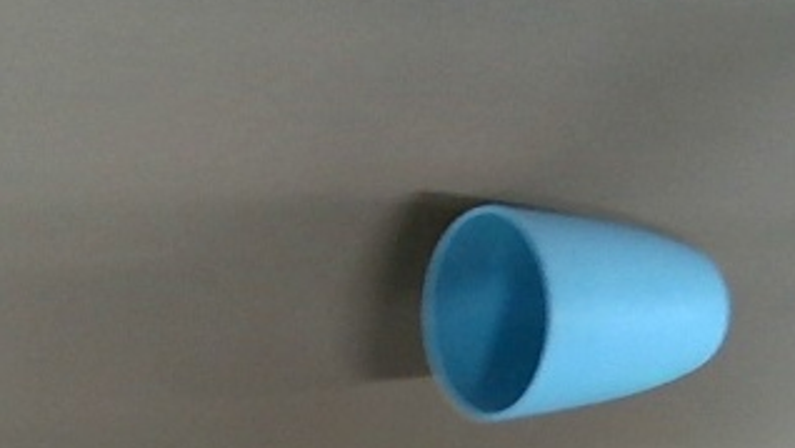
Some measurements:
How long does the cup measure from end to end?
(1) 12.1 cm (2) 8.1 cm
1
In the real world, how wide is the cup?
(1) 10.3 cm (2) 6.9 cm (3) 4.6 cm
2
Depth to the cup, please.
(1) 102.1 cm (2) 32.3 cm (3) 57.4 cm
2
